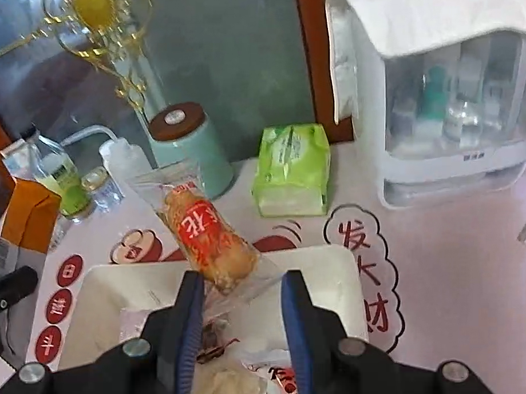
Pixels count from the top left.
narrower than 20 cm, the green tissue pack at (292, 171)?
Yes

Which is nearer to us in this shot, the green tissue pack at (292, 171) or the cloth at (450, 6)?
It looks like the cloth is nearer.

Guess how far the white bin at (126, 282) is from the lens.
The depth is 410 mm.

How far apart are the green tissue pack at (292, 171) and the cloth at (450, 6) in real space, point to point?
Approximately 288 mm.

